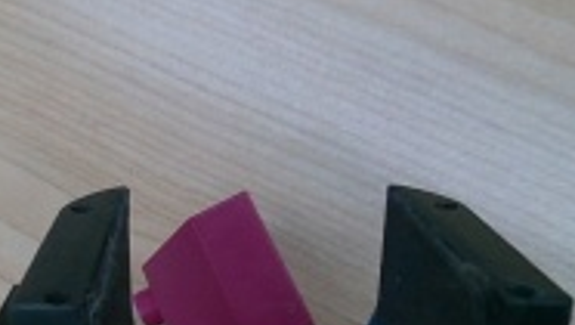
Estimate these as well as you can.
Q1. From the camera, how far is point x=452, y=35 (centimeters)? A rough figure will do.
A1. I'd estimate 18 cm.

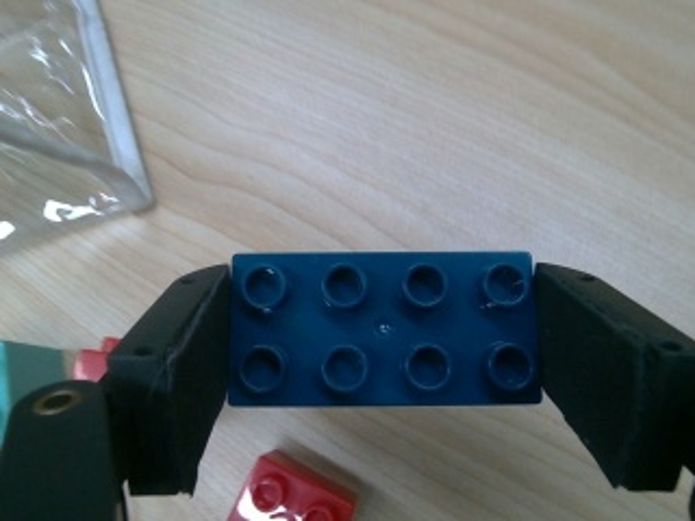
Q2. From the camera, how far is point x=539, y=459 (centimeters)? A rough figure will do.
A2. I'd estimate 15 cm.

